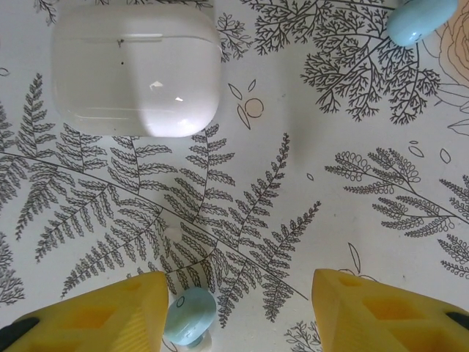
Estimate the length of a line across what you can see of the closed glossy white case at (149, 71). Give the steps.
Actual span ~ 5.6 cm
Edges: (52, 71), (220, 71)
Span in the image = 220 - 52 = 168 px
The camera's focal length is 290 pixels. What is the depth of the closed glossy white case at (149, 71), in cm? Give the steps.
Distance from the camera = focal length * actual span / span in the image = 290 * 5.6 / 168 = 9.7 cm
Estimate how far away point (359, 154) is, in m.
0.106
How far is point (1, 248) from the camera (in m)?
0.120
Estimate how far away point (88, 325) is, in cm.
7.1
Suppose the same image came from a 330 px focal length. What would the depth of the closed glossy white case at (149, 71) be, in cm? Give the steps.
Distance from the camera = focal length * actual span / span in the image = 330 * 5.6 / 168 = 11.0 cm
